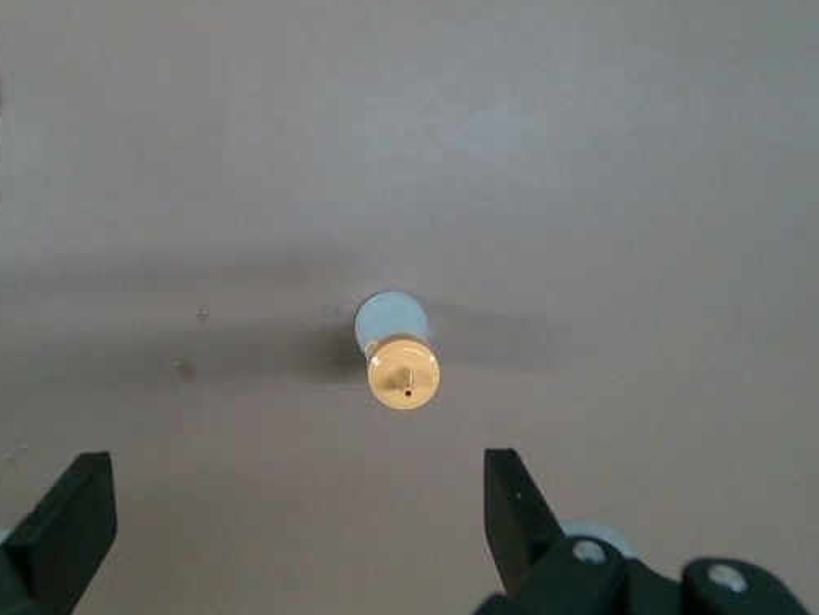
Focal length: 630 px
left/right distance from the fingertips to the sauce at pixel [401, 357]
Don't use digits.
right: six centimetres
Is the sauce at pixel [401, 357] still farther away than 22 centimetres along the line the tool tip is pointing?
yes
